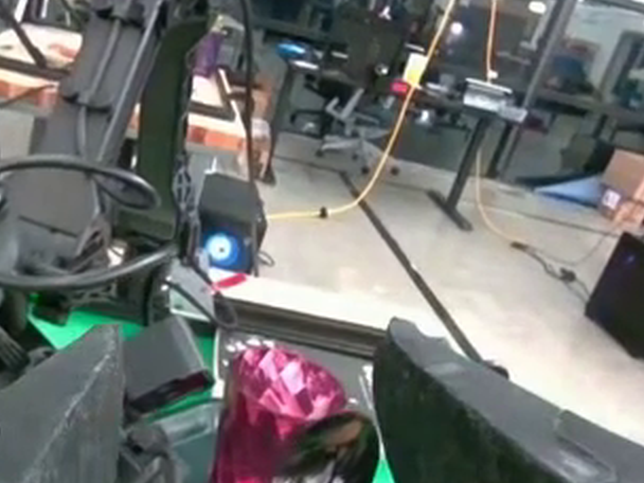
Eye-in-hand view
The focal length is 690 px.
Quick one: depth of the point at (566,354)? roughly 2.84 metres
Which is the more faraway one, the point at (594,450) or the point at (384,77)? the point at (384,77)
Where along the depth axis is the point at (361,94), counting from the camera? roughly 3.54 metres
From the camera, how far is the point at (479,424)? roughly 0.08 metres
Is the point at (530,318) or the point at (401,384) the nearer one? the point at (401,384)
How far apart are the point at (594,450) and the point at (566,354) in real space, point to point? roughly 2.94 metres
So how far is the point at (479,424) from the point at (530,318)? roughly 3.11 metres
